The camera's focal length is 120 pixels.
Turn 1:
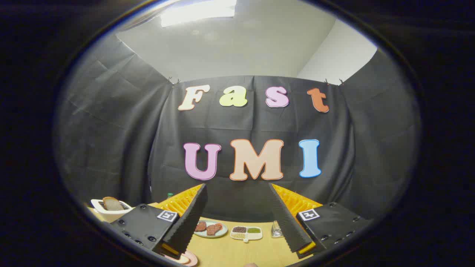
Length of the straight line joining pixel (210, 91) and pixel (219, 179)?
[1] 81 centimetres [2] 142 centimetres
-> 1
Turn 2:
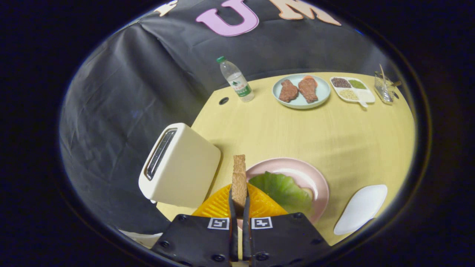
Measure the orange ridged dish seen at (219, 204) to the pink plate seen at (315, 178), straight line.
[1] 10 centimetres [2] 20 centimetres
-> 2
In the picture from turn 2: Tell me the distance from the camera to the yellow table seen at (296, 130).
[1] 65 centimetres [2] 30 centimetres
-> 2
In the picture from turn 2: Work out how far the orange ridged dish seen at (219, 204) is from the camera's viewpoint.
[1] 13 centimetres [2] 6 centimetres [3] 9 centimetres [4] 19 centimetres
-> 3
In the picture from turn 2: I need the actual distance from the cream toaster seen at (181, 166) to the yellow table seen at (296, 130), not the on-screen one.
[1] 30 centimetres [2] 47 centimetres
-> 1
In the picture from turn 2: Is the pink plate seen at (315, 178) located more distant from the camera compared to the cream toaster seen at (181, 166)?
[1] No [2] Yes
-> 1
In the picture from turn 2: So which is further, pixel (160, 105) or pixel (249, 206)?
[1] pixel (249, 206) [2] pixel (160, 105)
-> 2
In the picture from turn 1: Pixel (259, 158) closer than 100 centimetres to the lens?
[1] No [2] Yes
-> 2
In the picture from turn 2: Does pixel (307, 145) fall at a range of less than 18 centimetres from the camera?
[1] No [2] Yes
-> 1
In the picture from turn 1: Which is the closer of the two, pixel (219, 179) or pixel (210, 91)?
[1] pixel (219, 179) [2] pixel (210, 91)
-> 1
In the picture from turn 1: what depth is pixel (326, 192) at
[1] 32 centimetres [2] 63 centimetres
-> 2
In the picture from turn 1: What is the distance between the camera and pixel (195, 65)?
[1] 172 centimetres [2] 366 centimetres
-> 1
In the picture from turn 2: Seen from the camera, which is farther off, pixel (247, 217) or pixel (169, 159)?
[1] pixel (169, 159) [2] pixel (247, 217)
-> 1
